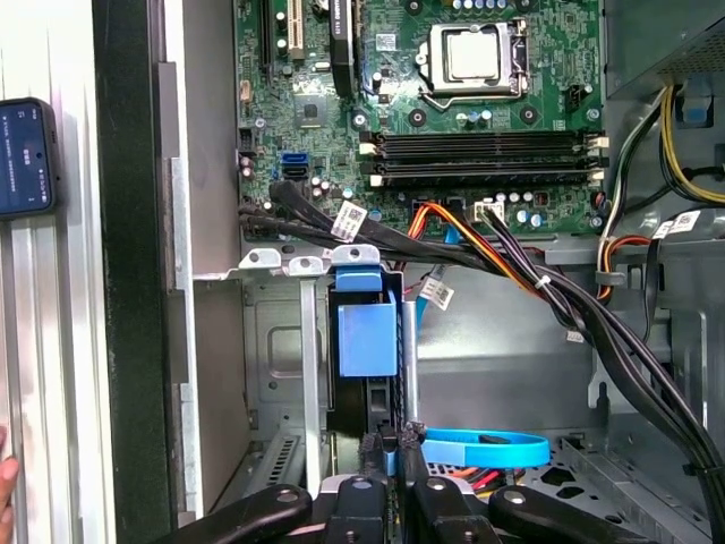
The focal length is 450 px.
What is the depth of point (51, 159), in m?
0.304
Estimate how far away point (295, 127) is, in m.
0.299
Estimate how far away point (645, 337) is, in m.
0.232
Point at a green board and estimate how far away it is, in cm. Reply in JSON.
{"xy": [562, 27], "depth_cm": 30.0}
